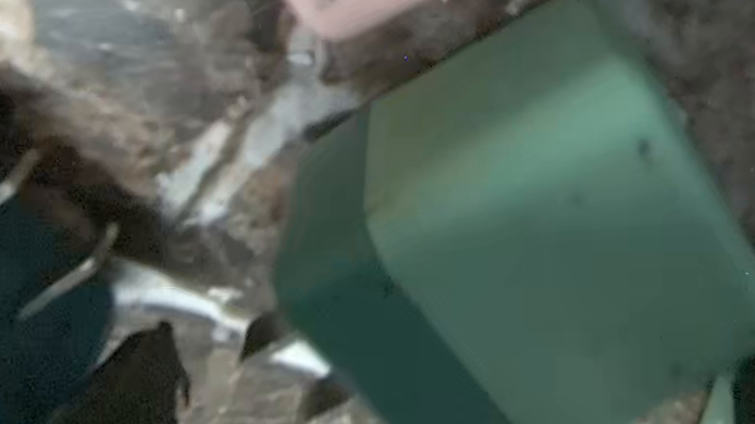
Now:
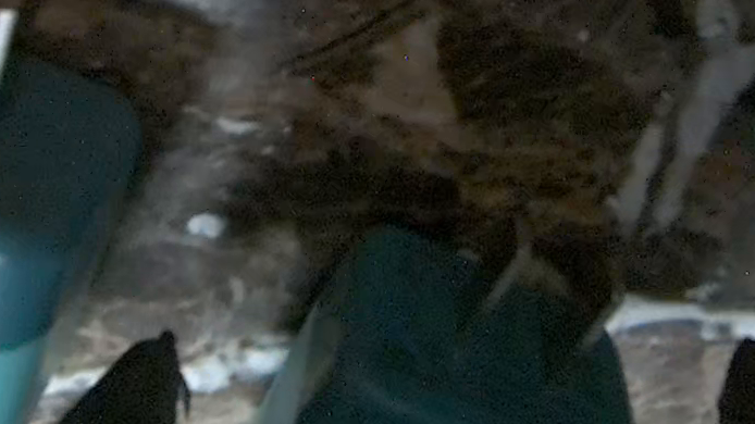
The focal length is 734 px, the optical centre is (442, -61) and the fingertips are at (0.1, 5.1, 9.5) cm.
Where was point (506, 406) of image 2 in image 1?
out of view
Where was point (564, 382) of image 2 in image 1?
[26, 326]
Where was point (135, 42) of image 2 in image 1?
out of view
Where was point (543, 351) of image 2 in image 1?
[20, 292]
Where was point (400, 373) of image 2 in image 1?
out of view
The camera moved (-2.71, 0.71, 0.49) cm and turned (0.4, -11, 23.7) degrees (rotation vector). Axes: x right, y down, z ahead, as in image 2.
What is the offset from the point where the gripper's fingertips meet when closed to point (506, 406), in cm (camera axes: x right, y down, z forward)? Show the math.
Same point in image 1: out of view, so can't triangulate
Depth by eye ≈ 8.6 cm
Right of the camera ≈ 0.7 cm
Down from the camera ≈ 5.1 cm
From the fingertips = (right, down, depth) − fingertips = (0.7, 5.1, 8.6) − (0.1, 5.1, 9.5) = (0.6, 0.0, -0.9) cm
Between the fingers? yes
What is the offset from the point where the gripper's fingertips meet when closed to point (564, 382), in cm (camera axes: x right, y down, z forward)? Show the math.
Same point in image 1: (26, 326)
Lens distortion: small
With the camera's turn undone = (26, 326) rotated by (-0.4, 11, -23.7) degrees = (365, 407)
Disparity in x = 365 − 564 = -199 px
Pixels from centre = 365 − 442 = -77 px
Depth = (focal length × move right − pixels from centre × move ahead) ÷ disparity = (734 × (-2.71) − (-77) × 0.49) ÷ (-199) = (-1989.14 − (-37.73)) ÷ (-199) = -1951.41 ÷ (-199) = 9.8 cm
Right of the camera ≈ 1.6 cm
Down from the camera ≈ 5.5 cm
From the fingertips = (right, down, depth) − fingertips = (1.6, 5.5, 9.8) − (0.1, 5.1, 9.5) = (1.5, 0.4, 0.3) cm
Between the fingers? yes
